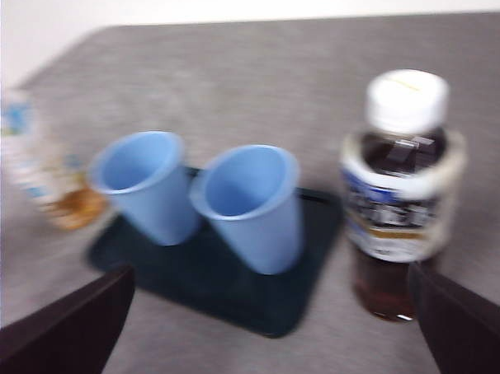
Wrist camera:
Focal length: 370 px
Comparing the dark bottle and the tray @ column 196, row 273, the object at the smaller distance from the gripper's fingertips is the dark bottle.
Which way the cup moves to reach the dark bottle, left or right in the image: right.
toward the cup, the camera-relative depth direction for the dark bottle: farther
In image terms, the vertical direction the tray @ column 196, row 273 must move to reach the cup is up.
